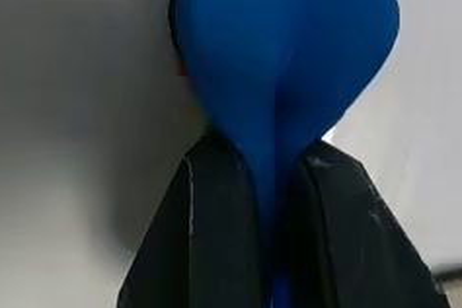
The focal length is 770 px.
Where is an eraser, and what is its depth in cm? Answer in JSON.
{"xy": [287, 38], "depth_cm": 11.8}
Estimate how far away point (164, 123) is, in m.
0.135
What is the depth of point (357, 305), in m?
0.085
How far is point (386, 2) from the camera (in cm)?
12.0
